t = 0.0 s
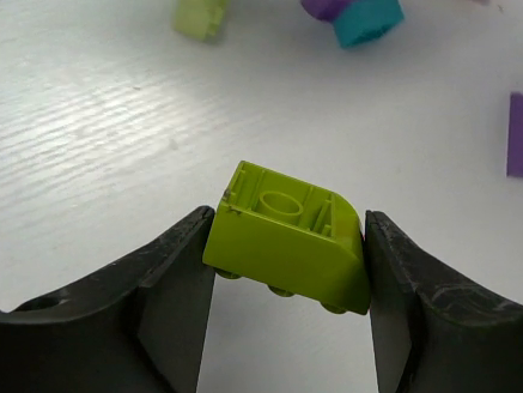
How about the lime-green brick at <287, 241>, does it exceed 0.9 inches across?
Yes.
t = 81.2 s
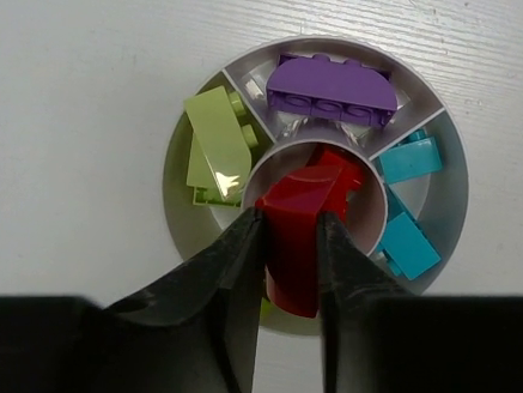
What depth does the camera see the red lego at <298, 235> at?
5.5 inches.
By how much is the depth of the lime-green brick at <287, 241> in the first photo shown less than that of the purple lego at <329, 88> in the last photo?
4.1 inches.
